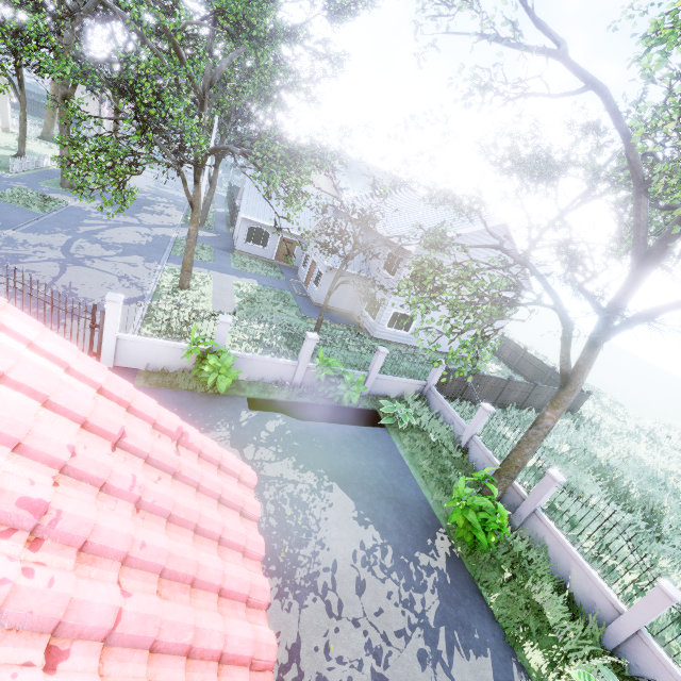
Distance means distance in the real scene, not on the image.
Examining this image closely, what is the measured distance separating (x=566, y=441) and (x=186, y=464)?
19330 mm

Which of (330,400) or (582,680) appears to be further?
(330,400)

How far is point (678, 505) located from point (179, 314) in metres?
24.4

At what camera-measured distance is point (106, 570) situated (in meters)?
2.73

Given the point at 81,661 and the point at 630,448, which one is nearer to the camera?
the point at 81,661

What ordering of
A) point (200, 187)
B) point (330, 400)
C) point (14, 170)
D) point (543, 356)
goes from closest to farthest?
point (330, 400)
point (200, 187)
point (14, 170)
point (543, 356)

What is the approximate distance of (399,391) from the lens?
53.3 ft

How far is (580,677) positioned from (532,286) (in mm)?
20660

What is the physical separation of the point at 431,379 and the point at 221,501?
43.4 ft

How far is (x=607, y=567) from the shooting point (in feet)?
35.3

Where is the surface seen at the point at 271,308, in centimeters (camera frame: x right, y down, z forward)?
(-408, -193, 2027)

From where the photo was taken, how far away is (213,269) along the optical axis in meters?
22.9

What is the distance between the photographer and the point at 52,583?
230 centimetres

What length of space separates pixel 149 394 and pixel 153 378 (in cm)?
93

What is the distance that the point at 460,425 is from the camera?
47.3 ft

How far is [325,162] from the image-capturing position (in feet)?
33.6

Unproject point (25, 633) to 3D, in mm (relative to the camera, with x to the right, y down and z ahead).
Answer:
(-1940, 1803, 2094)

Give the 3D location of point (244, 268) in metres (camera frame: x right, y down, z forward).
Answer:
(-7.17, -5.35, 25.36)

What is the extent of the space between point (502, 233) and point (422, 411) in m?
12.4

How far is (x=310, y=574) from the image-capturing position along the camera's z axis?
7844 mm

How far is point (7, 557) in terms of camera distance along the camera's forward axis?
2209 millimetres

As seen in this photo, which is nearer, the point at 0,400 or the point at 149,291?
the point at 0,400

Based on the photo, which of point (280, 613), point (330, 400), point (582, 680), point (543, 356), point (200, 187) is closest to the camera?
point (280, 613)
